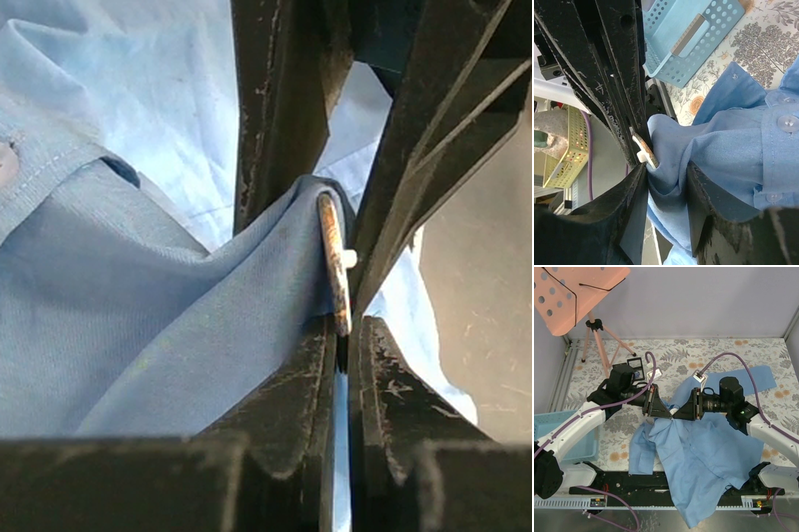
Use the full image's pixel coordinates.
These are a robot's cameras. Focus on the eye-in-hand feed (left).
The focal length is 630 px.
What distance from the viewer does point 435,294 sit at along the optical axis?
53.3 cm

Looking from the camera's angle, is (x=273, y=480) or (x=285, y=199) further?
(x=285, y=199)

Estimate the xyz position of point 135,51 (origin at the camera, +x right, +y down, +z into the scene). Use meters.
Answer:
(-0.077, -0.129, 0.390)

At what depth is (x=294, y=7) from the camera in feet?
0.439

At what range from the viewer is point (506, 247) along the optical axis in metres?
0.618

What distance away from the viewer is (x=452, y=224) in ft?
1.863

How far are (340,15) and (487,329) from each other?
467mm

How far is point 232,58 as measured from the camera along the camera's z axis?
0.437 m

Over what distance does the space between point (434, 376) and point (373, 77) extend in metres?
0.250

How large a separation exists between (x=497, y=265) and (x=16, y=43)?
456 millimetres

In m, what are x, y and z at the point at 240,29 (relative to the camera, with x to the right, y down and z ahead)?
(-0.005, -0.051, 0.137)

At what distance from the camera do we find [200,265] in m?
0.153

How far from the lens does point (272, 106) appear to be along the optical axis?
13.9 centimetres

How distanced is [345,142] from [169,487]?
0.475 meters

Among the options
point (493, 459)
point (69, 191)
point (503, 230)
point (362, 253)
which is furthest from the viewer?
point (503, 230)

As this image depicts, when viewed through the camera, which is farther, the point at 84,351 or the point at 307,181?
the point at 84,351

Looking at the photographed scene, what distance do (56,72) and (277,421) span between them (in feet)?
1.032

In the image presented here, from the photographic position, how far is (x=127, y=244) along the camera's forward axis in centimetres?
15.8

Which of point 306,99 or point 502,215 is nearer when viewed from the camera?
point 306,99

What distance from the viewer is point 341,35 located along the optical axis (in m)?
0.165

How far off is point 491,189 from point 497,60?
513mm

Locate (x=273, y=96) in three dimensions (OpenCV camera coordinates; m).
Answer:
(0.002, -0.037, 0.139)

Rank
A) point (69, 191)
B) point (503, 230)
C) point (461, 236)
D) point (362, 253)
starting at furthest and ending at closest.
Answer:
point (503, 230) → point (461, 236) → point (69, 191) → point (362, 253)
